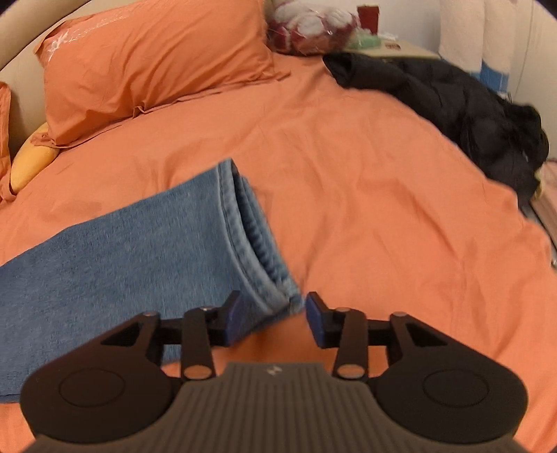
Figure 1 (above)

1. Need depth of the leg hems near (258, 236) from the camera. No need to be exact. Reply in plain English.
It's roughly 21 cm from the lens.
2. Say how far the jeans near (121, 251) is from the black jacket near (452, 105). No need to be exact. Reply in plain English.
That's roughly 68 cm.
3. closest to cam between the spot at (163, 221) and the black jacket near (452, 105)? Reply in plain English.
The spot at (163, 221) is in front.
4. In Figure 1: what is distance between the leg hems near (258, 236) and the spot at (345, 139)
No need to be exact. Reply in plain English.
Looks like 18 cm.
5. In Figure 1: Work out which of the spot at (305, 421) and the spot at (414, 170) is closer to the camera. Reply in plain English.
The spot at (305, 421) is nearer.
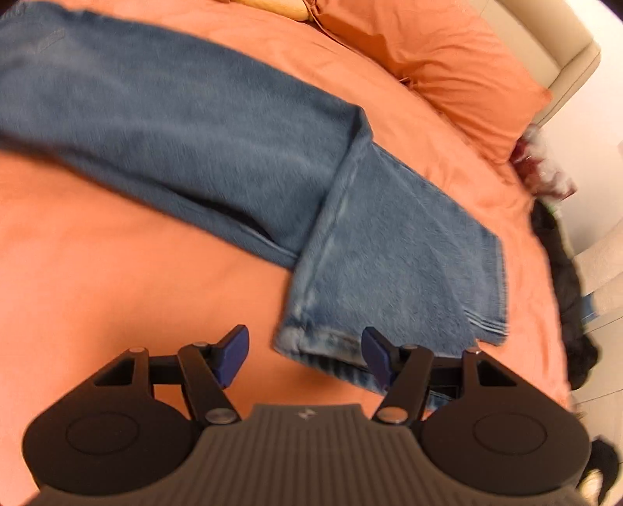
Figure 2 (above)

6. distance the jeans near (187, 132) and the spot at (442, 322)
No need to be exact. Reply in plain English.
I get 26 cm.
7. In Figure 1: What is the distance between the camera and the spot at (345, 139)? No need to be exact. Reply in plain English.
I'd estimate 30 cm.
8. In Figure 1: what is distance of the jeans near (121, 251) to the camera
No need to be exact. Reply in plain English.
Maybe 22 cm.
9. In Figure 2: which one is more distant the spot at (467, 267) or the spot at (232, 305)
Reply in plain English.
the spot at (467, 267)
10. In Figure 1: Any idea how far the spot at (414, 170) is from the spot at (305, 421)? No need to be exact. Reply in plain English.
Looks like 28 cm.
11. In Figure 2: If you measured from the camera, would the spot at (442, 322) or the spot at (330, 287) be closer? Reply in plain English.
I'd say the spot at (330, 287).
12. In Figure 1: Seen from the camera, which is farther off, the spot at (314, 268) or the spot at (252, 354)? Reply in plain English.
The farther one is the spot at (314, 268).
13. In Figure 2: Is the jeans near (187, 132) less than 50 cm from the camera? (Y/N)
Y
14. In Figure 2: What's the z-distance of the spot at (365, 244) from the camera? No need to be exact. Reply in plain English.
22 cm from the camera.
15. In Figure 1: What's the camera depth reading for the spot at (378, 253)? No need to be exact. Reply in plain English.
Looks like 20 cm.
